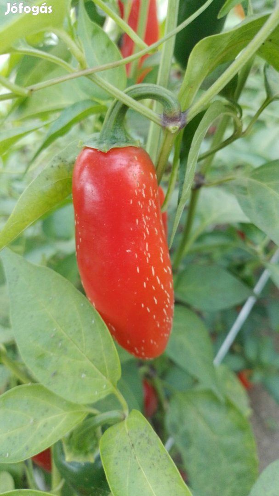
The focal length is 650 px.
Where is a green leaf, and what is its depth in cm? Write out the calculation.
Position in the image: (195, 155)
Endpoints: (169, 244), (216, 101)
Apparent size = sqrt((216 - 169)**2 + (244 - 101)**2) = 151 px
Physical size ~ 5.2 cm
Depth = focal length * physical size / apparent size = 650 * 5.2 / 151 = 22.4 cm
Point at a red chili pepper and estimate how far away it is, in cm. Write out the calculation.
Position in the image: (124, 247)
Endpoints: (106, 152), (144, 358)
Apparent size = sqrt((144 - 106)**2 + (358 - 152)**2) = 209 px
Physical size ~ 8.1 cm
Depth = focal length * physical size / apparent size = 650 * 8.1 / 209 = 25.2 cm
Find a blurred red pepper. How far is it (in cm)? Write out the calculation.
Position in the image: (149, 398)
Endpoints: (145, 379), (151, 416)
Apparent size = sqrt((151 - 145)**2 + (416 - 379)**2) = 37 px
Physical size ~ 2.7 cm
Depth = focal length * physical size / apparent size = 650 * 2.7 / 37 = 47.4 cm
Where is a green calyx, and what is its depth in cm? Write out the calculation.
Position in the image: (120, 110)
Endpoints: (86, 144), (175, 98)
Apparent size = sqrt((175 - 86)**2 + (144 - 98)**2) = 100 px
Physical size ~ 3.8 cm
Depth = focal length * physical size / apparent size = 650 * 3.8 / 100 = 24.7 cm
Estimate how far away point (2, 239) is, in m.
0.240
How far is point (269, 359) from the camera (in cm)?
56.3
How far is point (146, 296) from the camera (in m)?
0.259
